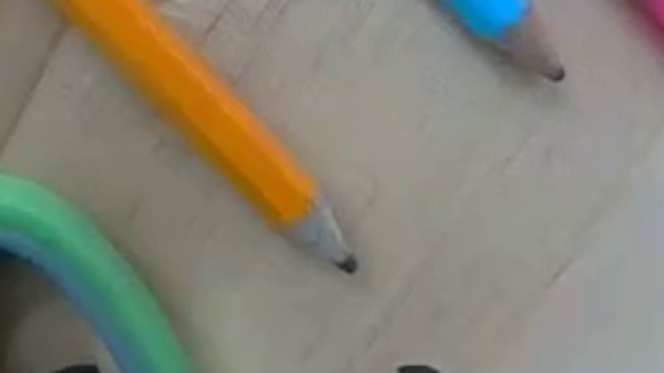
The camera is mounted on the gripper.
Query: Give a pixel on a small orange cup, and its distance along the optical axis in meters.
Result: I can't answer that: there isn't a small orange cup in the photo.
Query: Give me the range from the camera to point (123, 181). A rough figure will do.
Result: 0.09 meters
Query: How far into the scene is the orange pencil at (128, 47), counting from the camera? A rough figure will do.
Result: 0.09 meters
